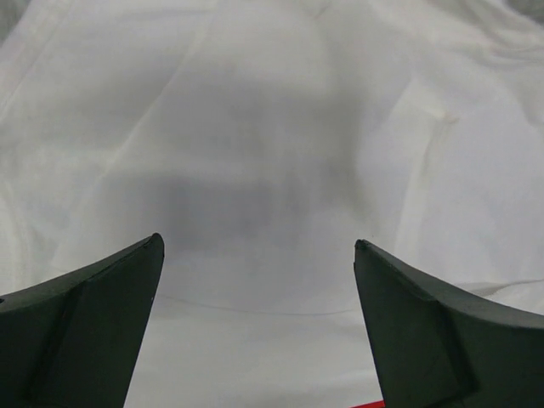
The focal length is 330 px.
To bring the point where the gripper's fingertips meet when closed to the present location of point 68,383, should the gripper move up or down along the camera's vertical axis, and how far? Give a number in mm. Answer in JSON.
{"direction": "down", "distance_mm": 27}

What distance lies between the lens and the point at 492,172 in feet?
0.886

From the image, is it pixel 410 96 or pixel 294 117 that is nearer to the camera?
pixel 294 117

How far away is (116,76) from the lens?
0.158 meters

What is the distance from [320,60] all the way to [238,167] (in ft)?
0.256

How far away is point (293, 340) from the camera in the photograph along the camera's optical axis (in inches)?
9.56

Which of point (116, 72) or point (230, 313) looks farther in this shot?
point (230, 313)

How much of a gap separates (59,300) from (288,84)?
156mm

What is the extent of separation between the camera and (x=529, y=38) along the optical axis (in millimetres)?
244

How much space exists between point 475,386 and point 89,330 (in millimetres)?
94

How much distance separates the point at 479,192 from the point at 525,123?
6.7cm

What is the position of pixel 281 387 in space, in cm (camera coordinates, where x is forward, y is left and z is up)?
(25.0, -0.8, -13.7)

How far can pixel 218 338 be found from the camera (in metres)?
0.219

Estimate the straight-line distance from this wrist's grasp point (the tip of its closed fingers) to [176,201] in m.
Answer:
0.062

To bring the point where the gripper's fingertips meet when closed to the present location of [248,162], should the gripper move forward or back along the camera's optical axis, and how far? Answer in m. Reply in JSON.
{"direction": "forward", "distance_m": 0.044}

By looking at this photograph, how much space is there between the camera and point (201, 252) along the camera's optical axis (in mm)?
198

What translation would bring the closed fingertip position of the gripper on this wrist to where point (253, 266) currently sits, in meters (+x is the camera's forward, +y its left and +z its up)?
(0.064, 0.005, -0.021)

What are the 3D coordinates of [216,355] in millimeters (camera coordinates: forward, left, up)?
(222, 37, -100)

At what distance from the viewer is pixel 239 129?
0.612 ft

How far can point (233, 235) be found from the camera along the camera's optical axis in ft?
0.666

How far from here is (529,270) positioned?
0.328 meters

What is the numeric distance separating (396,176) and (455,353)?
183 mm

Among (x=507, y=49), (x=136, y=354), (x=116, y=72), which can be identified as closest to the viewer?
(x=136, y=354)

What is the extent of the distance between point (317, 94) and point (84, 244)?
0.506 feet

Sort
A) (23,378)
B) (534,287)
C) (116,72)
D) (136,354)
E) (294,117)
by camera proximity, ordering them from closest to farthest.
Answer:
(23,378), (136,354), (116,72), (294,117), (534,287)

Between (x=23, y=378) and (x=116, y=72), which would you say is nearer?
(x=23, y=378)

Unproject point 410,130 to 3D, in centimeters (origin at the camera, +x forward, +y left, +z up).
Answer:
(22.9, -9.6, 5.2)
